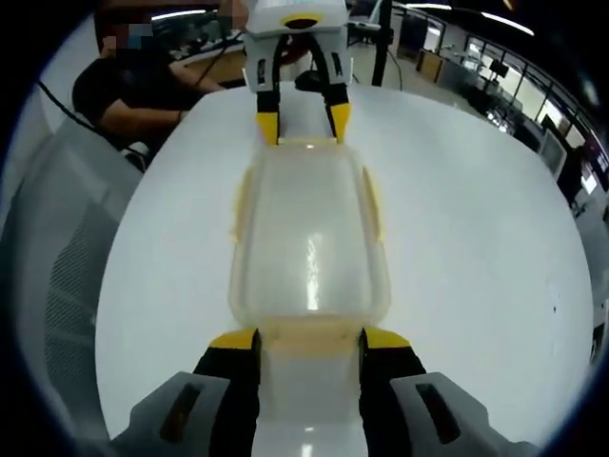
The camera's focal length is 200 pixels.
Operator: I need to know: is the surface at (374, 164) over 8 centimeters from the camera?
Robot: Yes
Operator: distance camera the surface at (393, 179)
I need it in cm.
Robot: 19.2 centimeters
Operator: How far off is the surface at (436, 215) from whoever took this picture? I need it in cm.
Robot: 17.1 centimeters
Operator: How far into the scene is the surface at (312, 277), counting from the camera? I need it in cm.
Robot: 12.8 centimeters
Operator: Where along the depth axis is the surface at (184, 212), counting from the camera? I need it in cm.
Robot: 17.1 centimeters
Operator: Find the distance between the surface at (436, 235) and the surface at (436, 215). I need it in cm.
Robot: 2.4 centimeters
